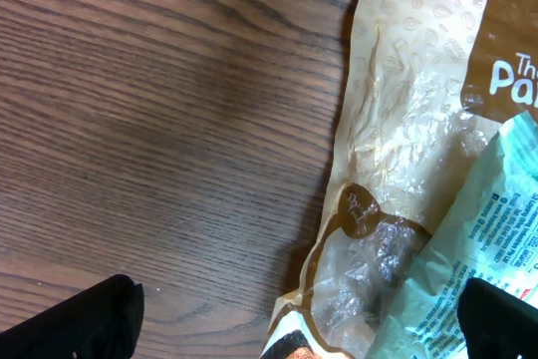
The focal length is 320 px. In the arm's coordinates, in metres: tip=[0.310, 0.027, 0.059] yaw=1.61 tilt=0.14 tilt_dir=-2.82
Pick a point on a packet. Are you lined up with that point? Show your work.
Packet: pixel (530, 229)
Spot straight below the gripper: (295, 205)
Offset right in the picture ≈ 0.067 m
Offset up in the picture ≈ 0.020 m, after correcting for the viewing angle (in raw pixels, the point is below the landing spot)
Picture right, in the arm's axes = (cos(yaw), sin(yaw)) = (cos(1.61), sin(1.61)) = (-0.039, 0.999)
Picture up, in the arm's axes = (-sin(yaw), cos(yaw)) = (-0.999, -0.039)
Move = offset right × picture right + offset up × picture up = 0.067 × (-0.039, 0.999) + 0.020 × (-0.999, -0.039) = (-0.023, 0.066) m
Goal = tip + move = (0.310, 0.027) + (-0.023, 0.066) = (0.287, 0.093) m
Distance to move = √((-0.023)² + 0.066²) = 0.070 m
Lined up (within 0.02 m)? 0.070 ≥ 0.02, so no
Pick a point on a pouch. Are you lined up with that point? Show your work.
Pouch: pixel (401, 150)
Spot straight below the gripper: (295, 205)
Offset right in the picture ≈ 0.039 m
Offset up in the picture ≈ 0.034 m
Picture right, in the arm's axes = (cos(yaw), sin(yaw)) = (cos(1.61), sin(1.61)) = (-0.039, 0.999)
Picture up, in the arm's axes = (-sin(yaw), cos(yaw)) = (-0.999, -0.039)
Move = offset right × picture right + offset up × picture up = 0.039 × (-0.039, 0.999) + 0.034 × (-0.999, -0.039) = (-0.035, 0.038) m
Goal = tip + move = (0.310, 0.027) + (-0.035, 0.038) = (0.275, 0.065) m
Distance to move = √((-0.035)² + 0.038²) = 0.052 m
Lined up (within 0.02 m)? 0.052 ≥ 0.02, so no
